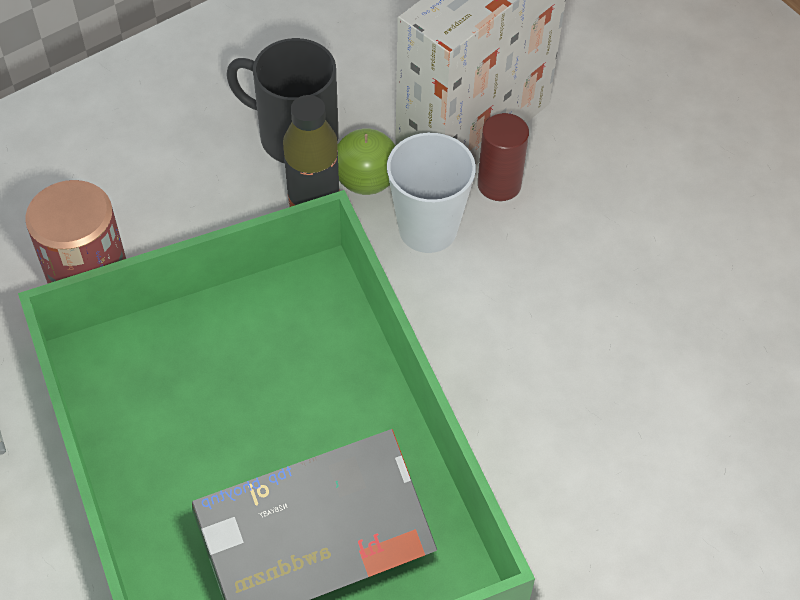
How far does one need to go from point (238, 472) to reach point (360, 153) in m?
0.325

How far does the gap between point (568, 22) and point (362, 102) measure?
0.811 ft

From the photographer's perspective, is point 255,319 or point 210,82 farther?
point 210,82

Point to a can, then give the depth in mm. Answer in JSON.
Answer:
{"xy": [73, 229], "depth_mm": 1151}

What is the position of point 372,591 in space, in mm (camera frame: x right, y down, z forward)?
(-22, 236, 1091)

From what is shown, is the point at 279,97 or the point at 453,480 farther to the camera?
the point at 279,97

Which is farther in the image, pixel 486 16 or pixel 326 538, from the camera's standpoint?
pixel 486 16

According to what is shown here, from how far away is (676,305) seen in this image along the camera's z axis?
1249 millimetres

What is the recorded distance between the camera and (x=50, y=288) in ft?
3.805

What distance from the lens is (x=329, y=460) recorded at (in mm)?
1050

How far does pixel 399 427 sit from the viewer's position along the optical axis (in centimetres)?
117.2

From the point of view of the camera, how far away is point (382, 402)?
118.5cm

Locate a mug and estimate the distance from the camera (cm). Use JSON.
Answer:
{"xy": [290, 79], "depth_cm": 133.7}

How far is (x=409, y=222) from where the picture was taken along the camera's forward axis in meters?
1.236

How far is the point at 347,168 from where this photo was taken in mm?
1273

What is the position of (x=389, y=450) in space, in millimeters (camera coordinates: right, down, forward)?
(-8, 118, 1059)

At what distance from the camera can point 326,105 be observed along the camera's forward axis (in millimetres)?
1279

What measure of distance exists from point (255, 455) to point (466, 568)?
0.672 ft

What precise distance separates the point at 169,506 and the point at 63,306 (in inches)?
8.01
